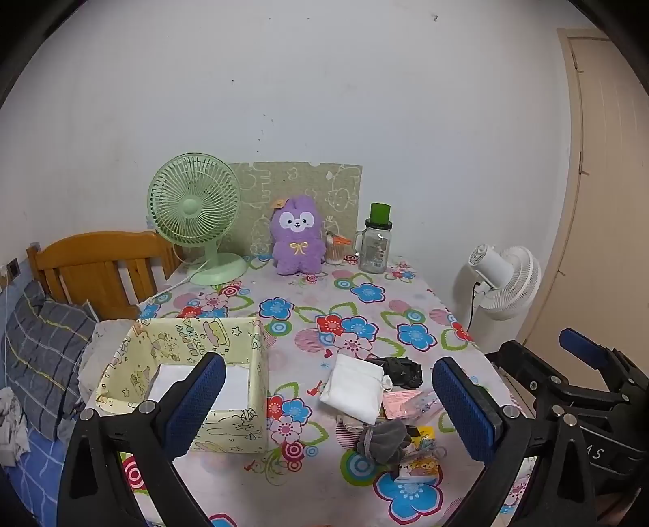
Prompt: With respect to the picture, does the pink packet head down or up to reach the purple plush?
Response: up

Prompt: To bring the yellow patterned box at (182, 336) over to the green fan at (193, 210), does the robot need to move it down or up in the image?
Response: up

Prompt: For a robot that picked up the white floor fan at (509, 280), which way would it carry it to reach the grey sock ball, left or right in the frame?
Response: left

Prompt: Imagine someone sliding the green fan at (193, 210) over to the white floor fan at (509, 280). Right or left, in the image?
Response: right

